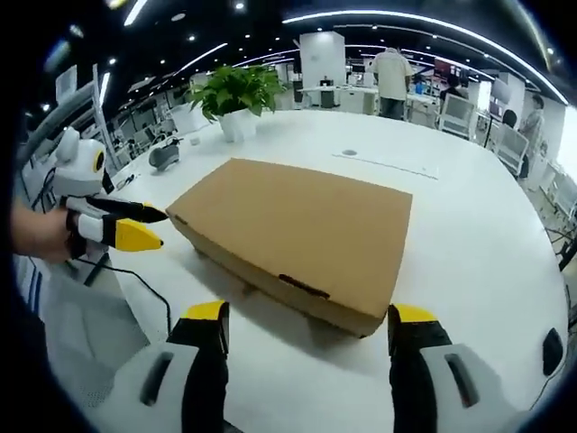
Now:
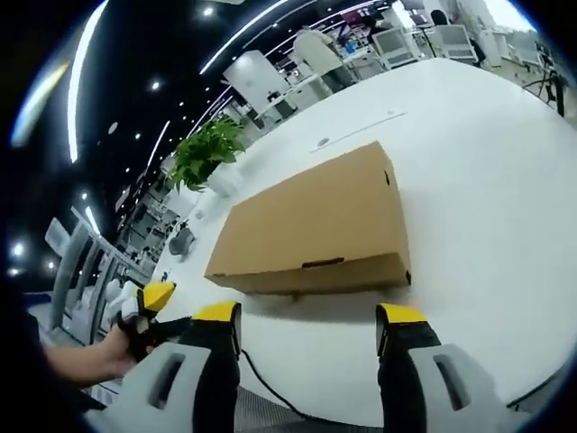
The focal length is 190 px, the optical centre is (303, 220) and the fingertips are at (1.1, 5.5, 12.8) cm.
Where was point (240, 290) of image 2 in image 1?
[193, 244]
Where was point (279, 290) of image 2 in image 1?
[234, 273]
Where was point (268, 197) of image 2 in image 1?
[272, 172]
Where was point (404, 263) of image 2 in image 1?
[374, 328]
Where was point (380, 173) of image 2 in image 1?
[400, 229]
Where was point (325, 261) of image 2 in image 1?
[308, 287]
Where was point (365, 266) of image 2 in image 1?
[336, 309]
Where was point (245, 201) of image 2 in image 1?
[247, 161]
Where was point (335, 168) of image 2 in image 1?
[357, 191]
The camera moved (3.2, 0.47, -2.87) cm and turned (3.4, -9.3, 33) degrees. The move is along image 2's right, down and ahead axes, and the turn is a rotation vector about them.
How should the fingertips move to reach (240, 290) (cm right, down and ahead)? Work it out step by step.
In image 1: (193, 244)
Lens distortion: too large to triangulate
Depth ≈ 30.0 cm
Right of the camera ≈ -10.9 cm
Down from the camera ≈ 12.0 cm
From the fingertips = (right, down, depth) - fingertips = (-10.9, 12.0, 30.0) - (1.1, 5.5, 12.8) = (-12.0, 6.5, 17.2) cm
Would closing now pinch that exact spot? no
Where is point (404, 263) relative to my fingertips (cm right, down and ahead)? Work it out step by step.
In image 1: (374, 328)
Lens distortion: too large to triangulate
Depth ≈ 13.9 cm
Right of the camera ≈ 8.4 cm
Down from the camera ≈ 3.6 cm
From the fingertips = (right, down, depth) - fingertips = (8.4, 3.6, 13.9) - (1.1, 5.5, 12.8) = (7.3, -1.9, 1.1) cm
Would closing now pinch that exact spot? no
